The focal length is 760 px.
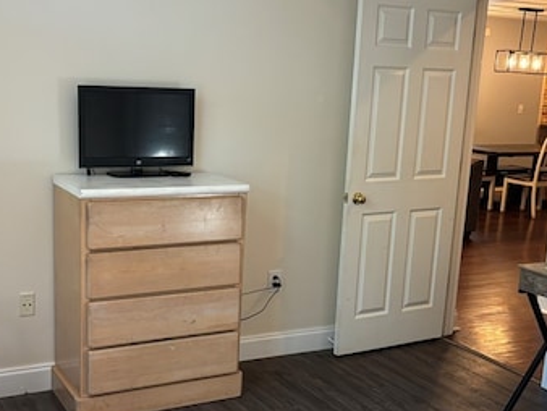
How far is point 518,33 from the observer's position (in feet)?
34.3

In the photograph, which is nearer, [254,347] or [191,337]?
[191,337]

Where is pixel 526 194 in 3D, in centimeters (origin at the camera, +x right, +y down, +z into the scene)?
(317, -12, 974)

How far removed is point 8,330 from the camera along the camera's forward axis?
349 centimetres

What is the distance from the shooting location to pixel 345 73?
13.8ft

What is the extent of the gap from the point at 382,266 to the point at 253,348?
0.87 metres

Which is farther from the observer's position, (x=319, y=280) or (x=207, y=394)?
(x=319, y=280)

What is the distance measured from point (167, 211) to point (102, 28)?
904 mm

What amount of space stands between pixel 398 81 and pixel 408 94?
99 mm

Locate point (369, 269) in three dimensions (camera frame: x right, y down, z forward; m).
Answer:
(0.54, 0.36, 4.29)

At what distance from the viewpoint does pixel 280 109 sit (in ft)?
13.2

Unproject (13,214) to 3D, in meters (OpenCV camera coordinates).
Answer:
(-1.18, 0.04, 3.40)

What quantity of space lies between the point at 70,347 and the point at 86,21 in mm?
1470

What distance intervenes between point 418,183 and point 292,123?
0.83m

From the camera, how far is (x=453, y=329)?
15.8ft

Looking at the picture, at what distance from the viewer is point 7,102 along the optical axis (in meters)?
3.31

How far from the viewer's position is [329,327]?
4416mm

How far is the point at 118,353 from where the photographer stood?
3289mm

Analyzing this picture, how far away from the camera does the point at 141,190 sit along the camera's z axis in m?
3.19

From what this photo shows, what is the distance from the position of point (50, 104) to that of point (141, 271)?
2.83ft
